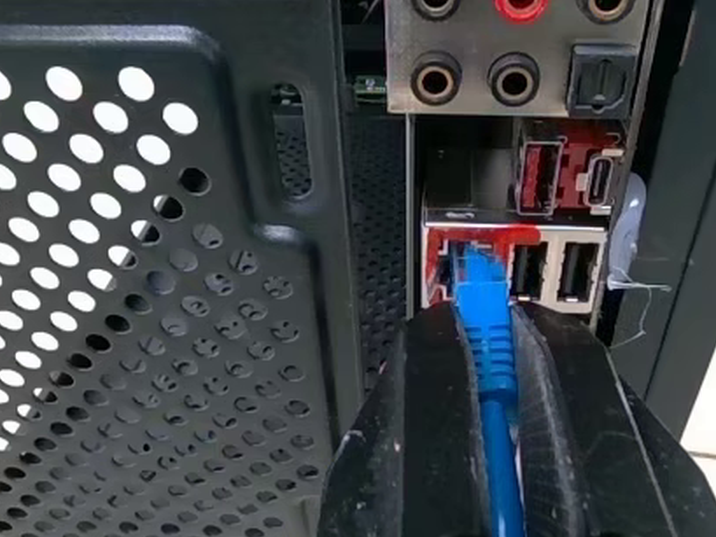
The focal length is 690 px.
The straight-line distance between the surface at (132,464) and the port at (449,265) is 9.1 cm.
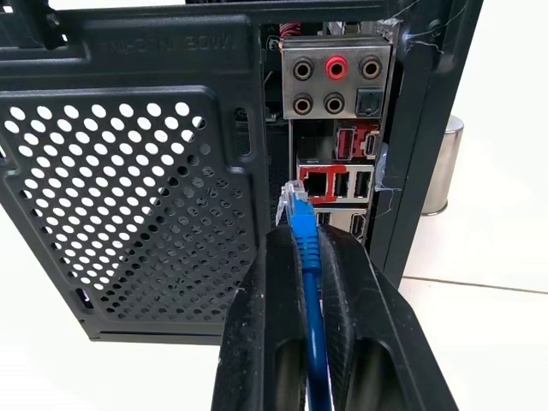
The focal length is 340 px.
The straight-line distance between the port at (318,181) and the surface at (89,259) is 12.5 cm.
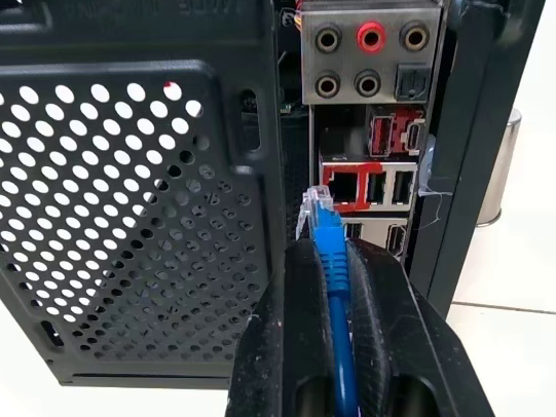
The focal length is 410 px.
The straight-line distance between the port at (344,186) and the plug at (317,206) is 3.2 cm.
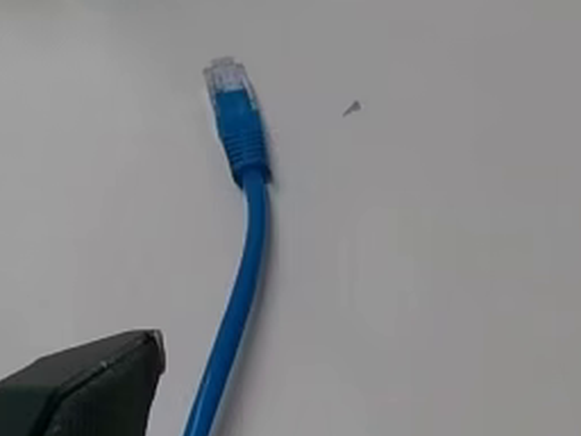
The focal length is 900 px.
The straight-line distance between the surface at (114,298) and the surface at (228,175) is 4.3 cm.
